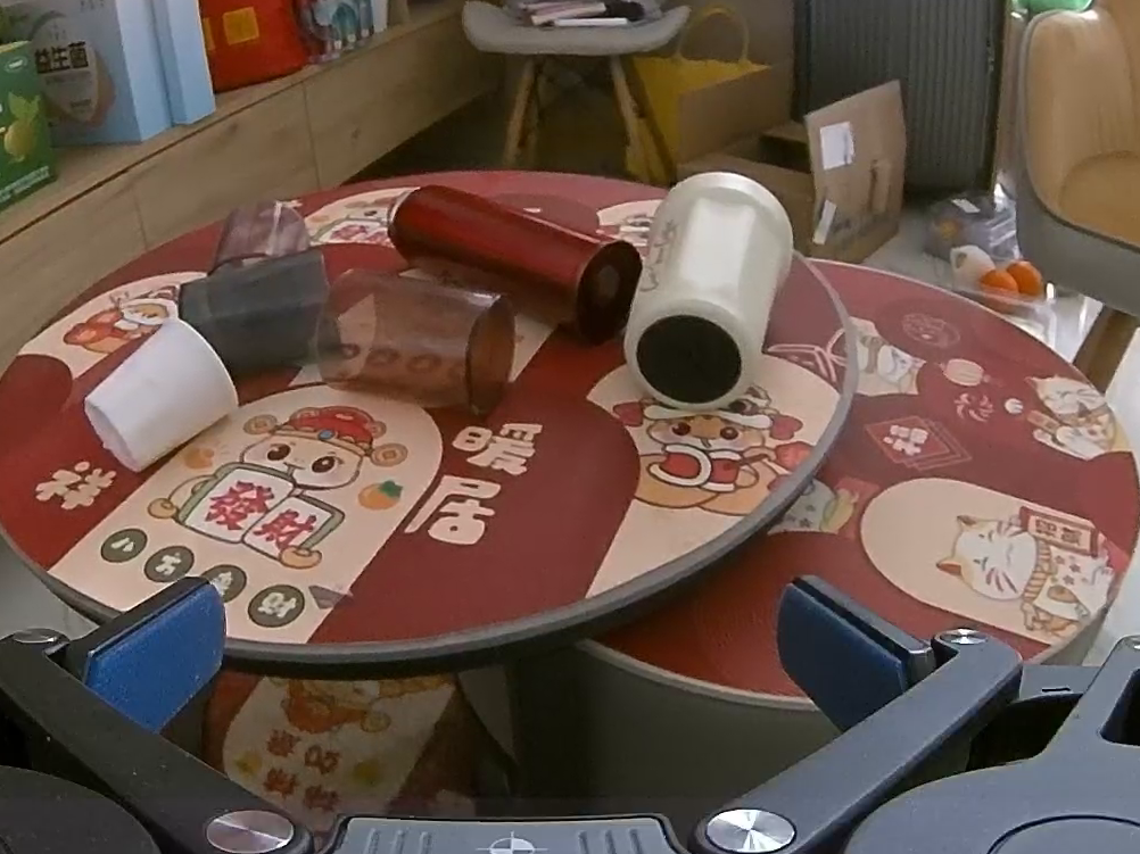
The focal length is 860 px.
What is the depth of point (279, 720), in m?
0.798
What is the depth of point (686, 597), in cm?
41.1
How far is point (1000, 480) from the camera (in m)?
0.460
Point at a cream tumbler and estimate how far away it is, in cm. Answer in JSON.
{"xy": [707, 295], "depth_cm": 41.6}
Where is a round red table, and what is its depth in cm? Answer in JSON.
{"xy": [655, 533], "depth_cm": 37.2}
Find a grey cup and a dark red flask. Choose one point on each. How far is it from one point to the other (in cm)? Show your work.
Grey cup: at (257, 312), depth ≈ 48.5 cm
Dark red flask: at (513, 260), depth ≈ 52.9 cm
Difference across the image ≈ 15.4 cm
Depth difference = 52.9 - 48.5 = 4.4 cm
Distance = √(difference across the image² + depth difference²) = √(15.4² + 4.4²) = 16.0 cm
